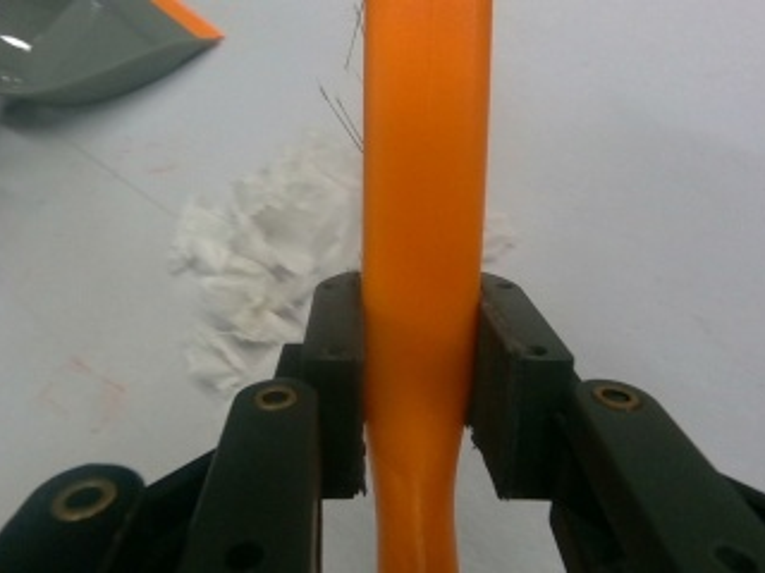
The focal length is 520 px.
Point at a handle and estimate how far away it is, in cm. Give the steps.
Location: (424, 180)
Edge pixels: (362, 285), (479, 286)
Apparent size = √((479 - 362)² + (286 - 285)²) = 117 px
Physical size ≈ 2.0 cm
Distance = focal length · physical size / apparent size = 520 · 2.0 / 117 = 8.9 cm
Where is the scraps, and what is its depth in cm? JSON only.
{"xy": [261, 256], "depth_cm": 26.9}
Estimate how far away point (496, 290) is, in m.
0.098
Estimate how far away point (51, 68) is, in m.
0.396
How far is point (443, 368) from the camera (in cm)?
9.1
